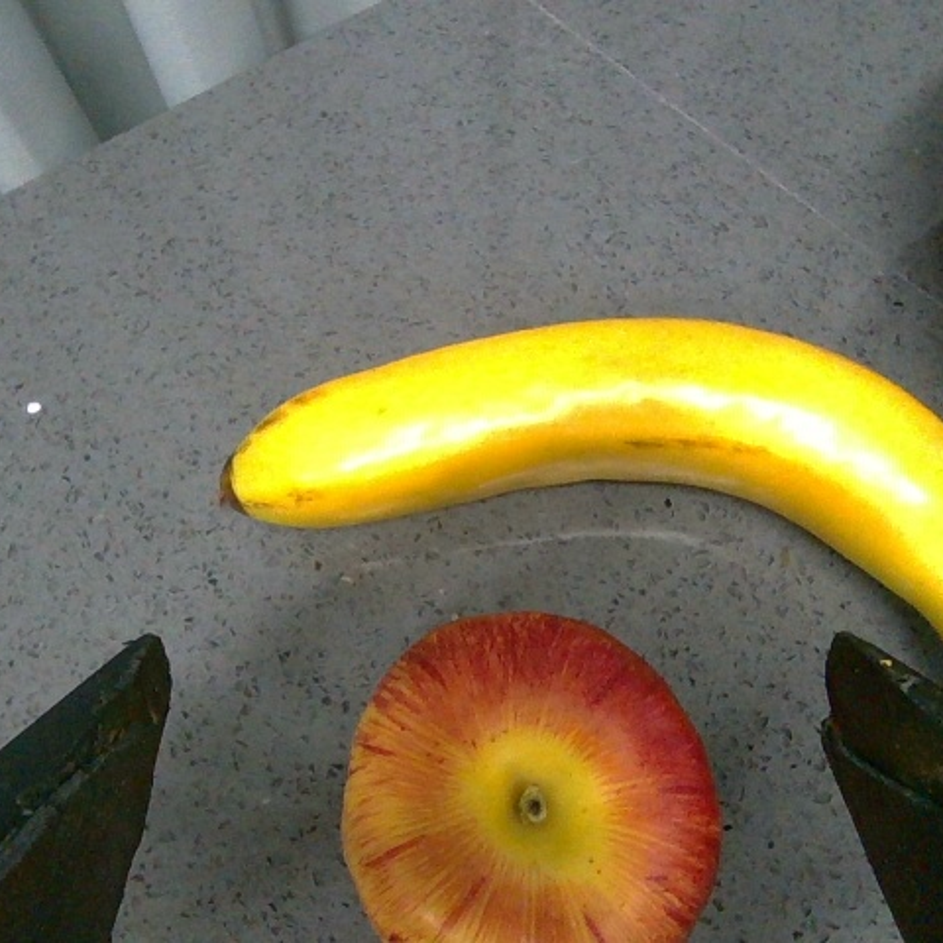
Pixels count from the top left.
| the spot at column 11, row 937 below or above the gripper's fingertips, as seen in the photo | below |
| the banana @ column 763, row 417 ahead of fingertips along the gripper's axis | 8.3 cm |
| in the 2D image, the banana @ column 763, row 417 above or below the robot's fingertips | above |
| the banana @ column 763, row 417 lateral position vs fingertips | 7.1 cm to the right |
